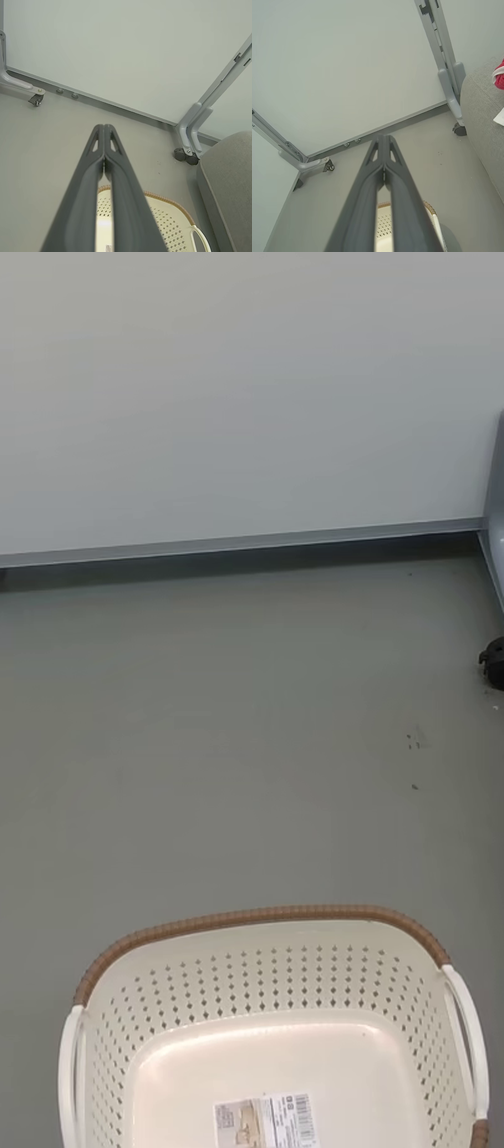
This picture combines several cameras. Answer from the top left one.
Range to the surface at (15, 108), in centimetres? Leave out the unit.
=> 67.9
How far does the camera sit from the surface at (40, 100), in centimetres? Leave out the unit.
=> 72.3
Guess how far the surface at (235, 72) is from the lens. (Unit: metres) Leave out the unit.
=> 0.806
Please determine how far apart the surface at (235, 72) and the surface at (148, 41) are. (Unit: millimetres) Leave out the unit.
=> 412
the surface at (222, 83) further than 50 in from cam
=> No.
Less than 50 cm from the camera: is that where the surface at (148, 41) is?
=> No.
